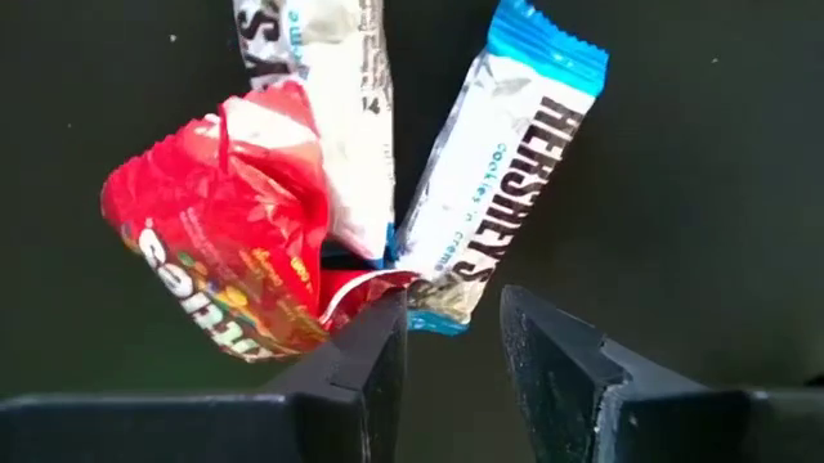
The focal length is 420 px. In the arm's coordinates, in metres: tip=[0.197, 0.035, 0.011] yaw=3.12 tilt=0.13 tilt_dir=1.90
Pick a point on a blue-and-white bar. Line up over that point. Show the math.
Blue-and-white bar: at (496, 180)
Going straight down, the gripper lands at: (461, 302)
Error right in the picture ≈ 0.006 m
Error up in the picture ≈ 0.034 m
Picture right, in the arm's axes = (cos(yaw), sin(yaw)) = (cos(3.12), sin(3.12)) = (-1.000, 0.022)
Picture up, in the arm's axes = (-sin(yaw), cos(yaw)) = (-0.022, -1.000)
Move = error right × picture right + error up × picture up = 0.006 × (-1.000, 0.022) + 0.034 × (-0.022, -1.000) = (-0.007, -0.034) m
New position = tip + move = (0.197, 0.035) + (-0.007, -0.034) = (0.190, 0.001) m
Length of the move = √((-0.007)² + (-0.034)²) = 0.035 m
Already lined up (within 0.02 m)? 0.035 ≥ 0.02, so no
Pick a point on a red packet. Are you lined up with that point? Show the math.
Red packet: at (219, 238)
Going straight down, the gripper lands at: (461, 302)
Error right in the picture ≈ -0.051 m
Error up in the picture ≈ 0.028 m
Picture right, in the arm's axes = (cos(yaw), sin(yaw)) = (cos(3.12), sin(3.12)) = (-1.000, 0.022)
Picture up, in the arm's axes = (-sin(yaw), cos(yaw)) = (-0.022, -1.000)
Move = error right × picture right + error up × picture up = -0.051 × (-1.000, 0.022) + 0.028 × (-0.022, -1.000) = (0.050, -0.029) m
New position = tip + move = (0.197, 0.035) + (0.050, -0.029) = (0.247, 0.006) m
Length of the move = √(0.050² + (-0.029)²) = 0.058 m
Lined up (within 0.02 m)? 0.058 ≥ 0.02, so no
